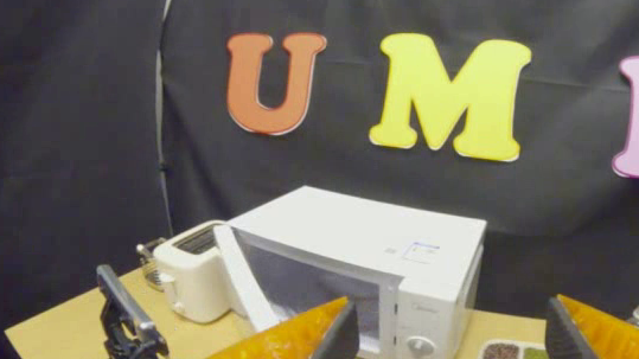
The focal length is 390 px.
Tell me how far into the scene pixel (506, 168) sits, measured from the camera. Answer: 767 mm
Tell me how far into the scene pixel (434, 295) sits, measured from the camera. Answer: 459 mm
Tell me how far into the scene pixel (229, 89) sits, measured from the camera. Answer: 1102 mm
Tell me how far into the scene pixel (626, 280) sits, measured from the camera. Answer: 645 mm
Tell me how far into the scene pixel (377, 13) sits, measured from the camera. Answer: 852 mm
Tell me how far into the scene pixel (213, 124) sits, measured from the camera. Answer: 1158 mm
